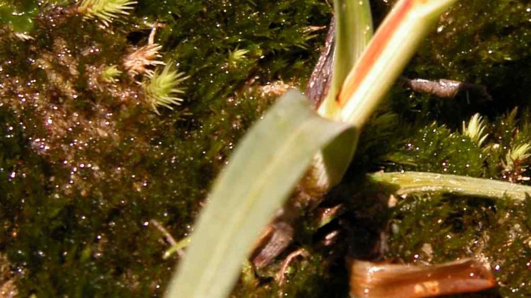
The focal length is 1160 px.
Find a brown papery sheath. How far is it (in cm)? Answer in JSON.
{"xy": [415, 280], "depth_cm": 14.2}
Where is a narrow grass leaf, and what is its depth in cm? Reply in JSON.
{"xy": [229, 237], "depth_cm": 11.2}
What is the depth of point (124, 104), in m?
0.151
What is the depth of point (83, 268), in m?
0.139
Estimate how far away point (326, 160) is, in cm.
13.3
